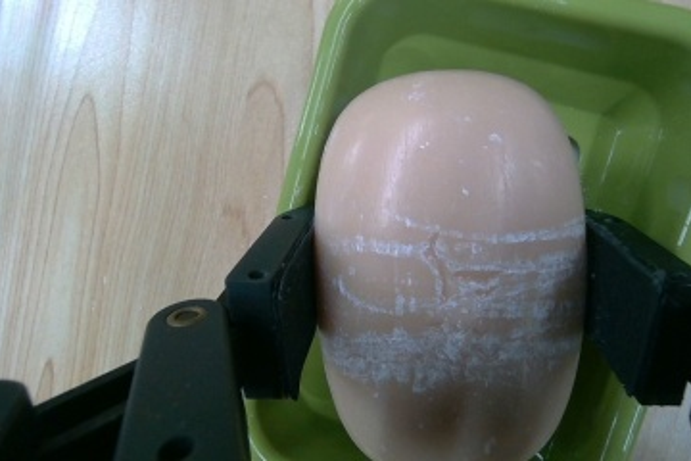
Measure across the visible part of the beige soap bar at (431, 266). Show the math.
Physical size ~ 4.8 cm
Edge pixels: (319, 266), (582, 266)
Size in the image = 582 - 319 = 263 px
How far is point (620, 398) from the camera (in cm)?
9.3
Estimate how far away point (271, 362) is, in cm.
6.7
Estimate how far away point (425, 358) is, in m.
0.071
